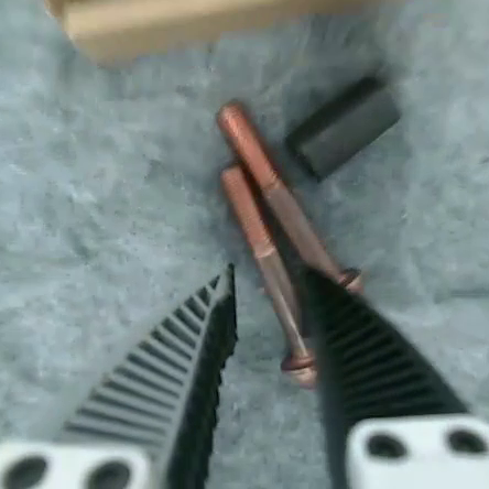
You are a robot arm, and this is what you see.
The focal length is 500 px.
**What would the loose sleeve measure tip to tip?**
3.3 centimeters.

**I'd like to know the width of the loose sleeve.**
1.7 centimeters.

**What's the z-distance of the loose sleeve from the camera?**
14.0 centimeters.

